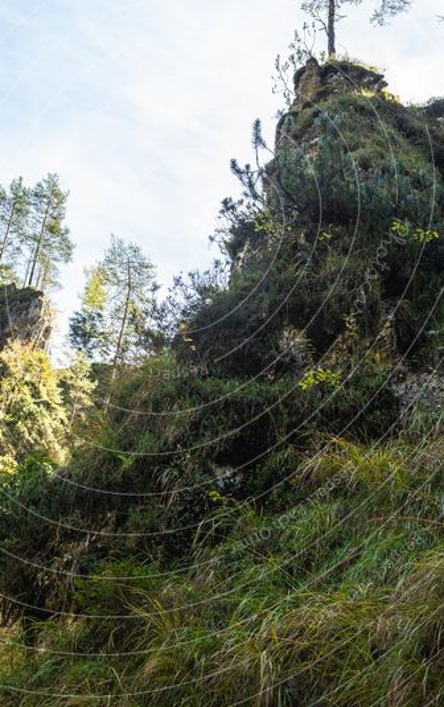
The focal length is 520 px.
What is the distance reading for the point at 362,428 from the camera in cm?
593

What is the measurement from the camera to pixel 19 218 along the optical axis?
339 inches

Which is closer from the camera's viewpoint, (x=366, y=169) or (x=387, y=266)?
(x=387, y=266)

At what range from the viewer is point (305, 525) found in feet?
16.2

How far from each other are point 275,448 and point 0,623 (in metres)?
3.25

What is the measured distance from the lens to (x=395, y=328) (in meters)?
6.90

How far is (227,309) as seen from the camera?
752cm

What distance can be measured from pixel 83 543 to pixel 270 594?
221 centimetres

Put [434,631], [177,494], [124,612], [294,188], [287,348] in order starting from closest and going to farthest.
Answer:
[434,631] → [124,612] → [177,494] → [287,348] → [294,188]

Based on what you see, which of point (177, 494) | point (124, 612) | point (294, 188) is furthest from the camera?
point (294, 188)

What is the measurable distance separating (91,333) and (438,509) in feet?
11.5

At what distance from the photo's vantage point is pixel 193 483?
592 cm

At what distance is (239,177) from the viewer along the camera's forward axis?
8.48m

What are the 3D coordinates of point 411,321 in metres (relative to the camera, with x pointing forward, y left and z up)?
(6.90, -2.48, 0.44)

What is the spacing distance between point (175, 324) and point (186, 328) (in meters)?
0.30

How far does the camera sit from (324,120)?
447 inches

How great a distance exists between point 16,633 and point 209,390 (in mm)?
3075

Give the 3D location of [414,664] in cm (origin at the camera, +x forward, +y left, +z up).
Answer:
(304, -100, -159)

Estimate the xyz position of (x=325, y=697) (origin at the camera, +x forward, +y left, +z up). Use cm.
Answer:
(320, -56, -186)

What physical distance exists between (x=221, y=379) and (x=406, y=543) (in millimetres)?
3138

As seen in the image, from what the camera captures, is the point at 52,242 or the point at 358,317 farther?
the point at 52,242

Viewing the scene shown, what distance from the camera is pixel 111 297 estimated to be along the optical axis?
20.0 feet
